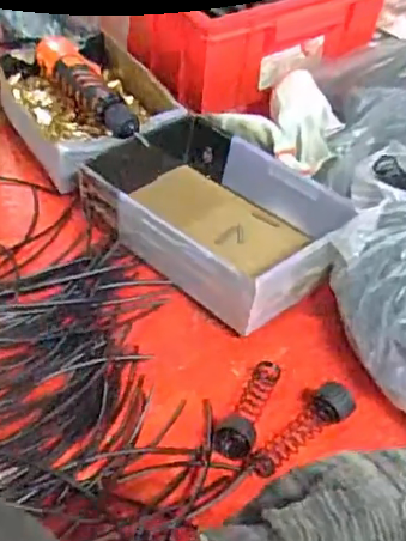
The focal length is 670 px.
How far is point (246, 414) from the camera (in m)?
0.544
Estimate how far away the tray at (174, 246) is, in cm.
70.9
